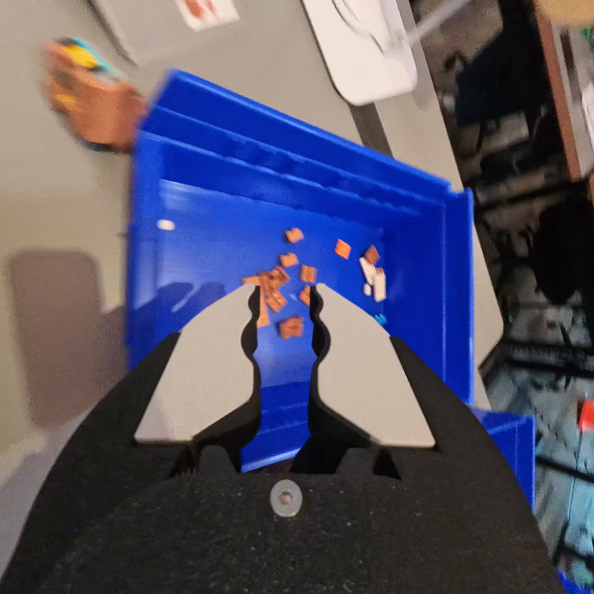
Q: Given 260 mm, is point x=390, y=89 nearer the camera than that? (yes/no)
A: No.
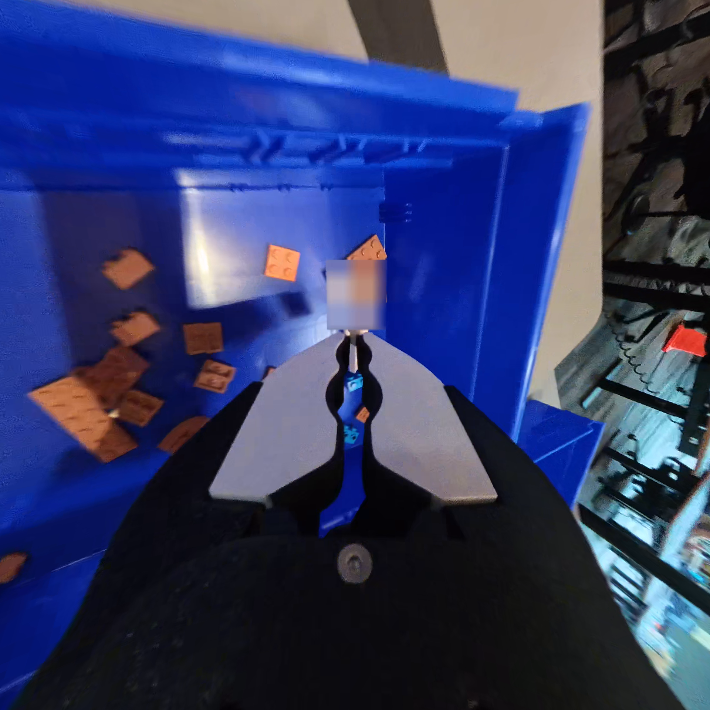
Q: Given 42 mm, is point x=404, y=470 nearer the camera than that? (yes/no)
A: No.
